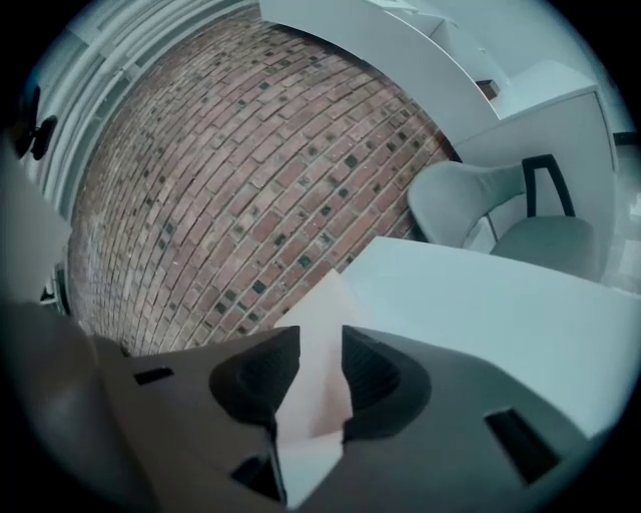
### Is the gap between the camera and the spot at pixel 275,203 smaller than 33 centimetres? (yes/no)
No.

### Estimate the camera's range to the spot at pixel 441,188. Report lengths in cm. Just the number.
41.4

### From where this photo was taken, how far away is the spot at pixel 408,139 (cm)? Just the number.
47.7

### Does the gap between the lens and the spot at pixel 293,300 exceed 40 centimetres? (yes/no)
Yes.

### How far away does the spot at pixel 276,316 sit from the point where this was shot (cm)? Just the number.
52.6

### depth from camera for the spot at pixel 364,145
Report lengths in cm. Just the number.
46.7

